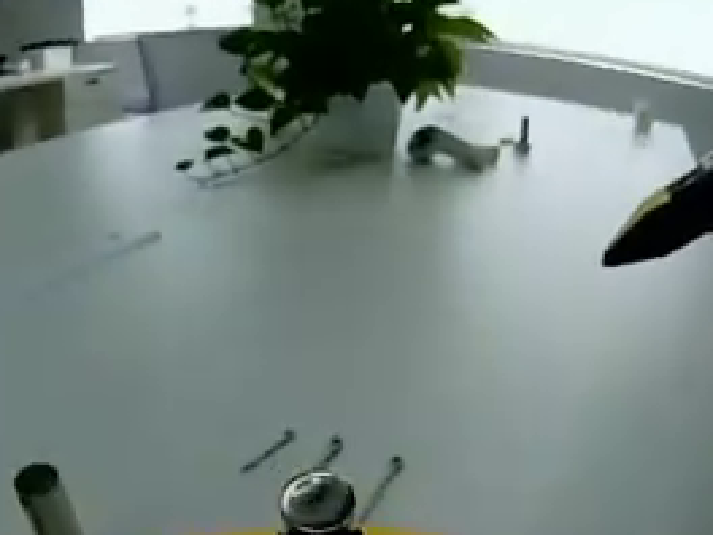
Report the depth value at the short grey cylindrical metal pin at (320, 512). Write numbers in words.
Answer: ten centimetres
Is the surface at (414, 190) or the surface at (695, 49) the nearer one?
Answer: the surface at (414, 190)
Tell me how far into the scene the surface at (139, 155) sits, measured from the camera. Write numbers in words.
Answer: eighty-nine centimetres
For the surface at (217, 298) and the surface at (468, 441), how much farther from the camera is the first? Write numbers in words.
Answer: fourteen centimetres
Between the short grey cylindrical metal pin at (320, 512) and the surface at (233, 225), what's the distance? Write numbers in words.
Answer: fifty-three centimetres
